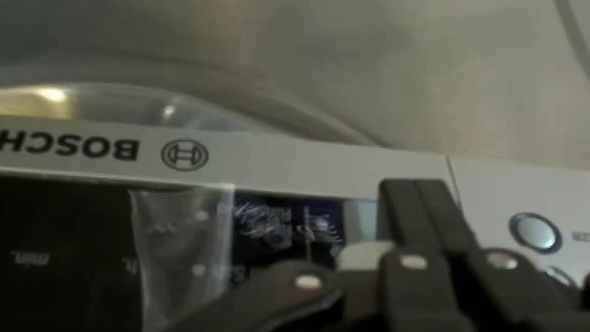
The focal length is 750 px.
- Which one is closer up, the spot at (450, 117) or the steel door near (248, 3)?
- The spot at (450, 117) is nearer the lens.
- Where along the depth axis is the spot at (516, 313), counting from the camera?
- About 11.3 centimeters.
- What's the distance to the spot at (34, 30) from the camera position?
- Roughly 25.8 centimeters.
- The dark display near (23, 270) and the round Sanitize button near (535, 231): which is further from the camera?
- My answer is the round Sanitize button.
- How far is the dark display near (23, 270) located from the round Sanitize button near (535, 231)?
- It's about 12.2 centimeters.
